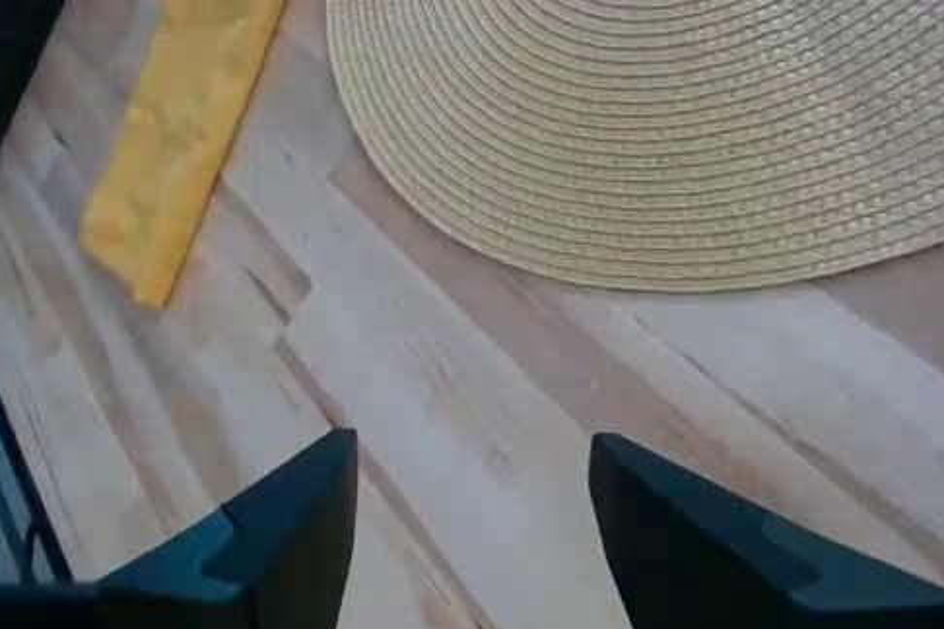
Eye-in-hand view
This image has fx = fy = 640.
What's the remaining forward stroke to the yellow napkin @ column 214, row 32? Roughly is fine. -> Still 13 inches.
